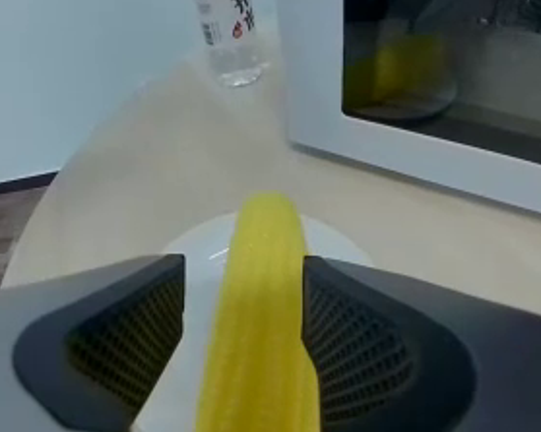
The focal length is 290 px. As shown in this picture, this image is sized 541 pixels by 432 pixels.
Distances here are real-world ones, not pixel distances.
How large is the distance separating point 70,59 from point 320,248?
112.7 cm

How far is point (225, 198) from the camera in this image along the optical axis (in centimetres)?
23.3

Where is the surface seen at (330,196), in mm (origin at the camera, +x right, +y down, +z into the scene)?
(45, -14, 223)

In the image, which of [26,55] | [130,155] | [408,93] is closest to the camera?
[408,93]

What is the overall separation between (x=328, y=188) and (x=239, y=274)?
0.323 feet

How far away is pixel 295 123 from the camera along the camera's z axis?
0.726 feet

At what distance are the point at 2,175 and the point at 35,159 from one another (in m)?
0.27

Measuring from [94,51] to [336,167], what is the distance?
1.03 metres

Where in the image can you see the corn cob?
(258, 361)

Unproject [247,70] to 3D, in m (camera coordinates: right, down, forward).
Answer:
(-0.027, -0.170, 0.315)

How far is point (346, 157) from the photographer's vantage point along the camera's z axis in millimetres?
242

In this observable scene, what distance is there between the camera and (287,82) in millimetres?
193

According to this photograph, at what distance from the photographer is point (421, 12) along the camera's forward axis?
117 millimetres

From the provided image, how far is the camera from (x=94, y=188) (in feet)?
0.83

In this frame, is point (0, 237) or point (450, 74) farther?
point (0, 237)

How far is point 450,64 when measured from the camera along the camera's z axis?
0.13m

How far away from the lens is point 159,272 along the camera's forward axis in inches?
3.54

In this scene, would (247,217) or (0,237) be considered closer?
(247,217)
